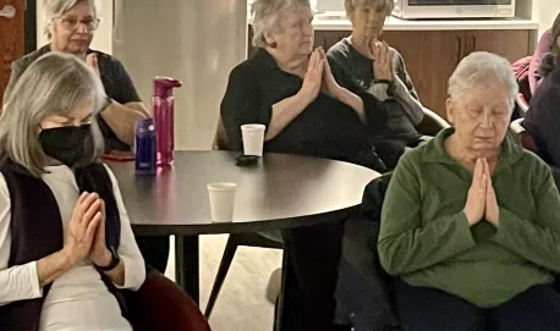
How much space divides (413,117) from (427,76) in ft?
6.67

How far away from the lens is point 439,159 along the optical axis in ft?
9.58

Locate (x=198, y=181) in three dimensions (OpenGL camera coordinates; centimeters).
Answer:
(-22, -4, -327)

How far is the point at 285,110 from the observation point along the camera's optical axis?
147 inches

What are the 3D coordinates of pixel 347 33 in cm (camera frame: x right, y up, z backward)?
(33, 65, -612)

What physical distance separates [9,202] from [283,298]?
5.14ft

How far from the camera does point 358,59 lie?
422 centimetres

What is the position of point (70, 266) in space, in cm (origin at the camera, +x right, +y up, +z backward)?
(-43, -21, -250)

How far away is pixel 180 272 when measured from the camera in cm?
353

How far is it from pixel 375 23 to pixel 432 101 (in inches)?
83.3

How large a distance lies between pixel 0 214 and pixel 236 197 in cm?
74

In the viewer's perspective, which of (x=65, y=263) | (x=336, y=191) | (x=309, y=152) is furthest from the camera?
(x=309, y=152)

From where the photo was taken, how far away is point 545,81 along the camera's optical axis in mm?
3715

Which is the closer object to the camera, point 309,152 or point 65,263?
point 65,263

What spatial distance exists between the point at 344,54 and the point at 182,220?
154cm

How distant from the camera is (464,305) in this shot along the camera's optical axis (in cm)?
286

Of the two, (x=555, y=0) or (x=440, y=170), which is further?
(x=555, y=0)

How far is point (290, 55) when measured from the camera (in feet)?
12.5

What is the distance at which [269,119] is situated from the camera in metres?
3.75

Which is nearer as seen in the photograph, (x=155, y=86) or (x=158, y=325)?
(x=158, y=325)

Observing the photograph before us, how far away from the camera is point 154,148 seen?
3394 millimetres

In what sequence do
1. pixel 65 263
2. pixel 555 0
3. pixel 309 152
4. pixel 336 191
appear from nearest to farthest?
pixel 65 263 < pixel 336 191 < pixel 309 152 < pixel 555 0

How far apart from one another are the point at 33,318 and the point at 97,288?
6.2 inches
